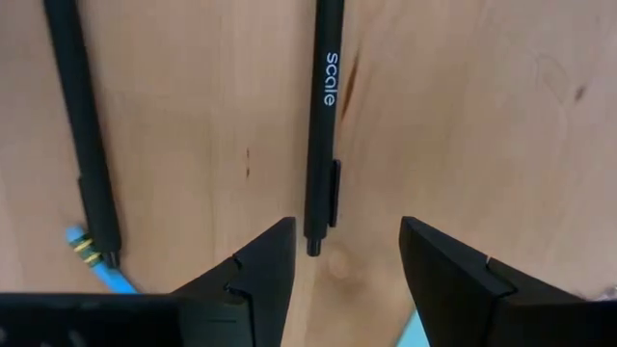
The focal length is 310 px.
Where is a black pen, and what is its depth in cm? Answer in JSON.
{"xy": [87, 144], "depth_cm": 12.4}
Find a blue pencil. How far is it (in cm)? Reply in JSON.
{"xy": [80, 241], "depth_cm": 13.9}
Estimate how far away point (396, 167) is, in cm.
13.1
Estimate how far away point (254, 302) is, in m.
0.059
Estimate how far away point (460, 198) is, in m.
0.135
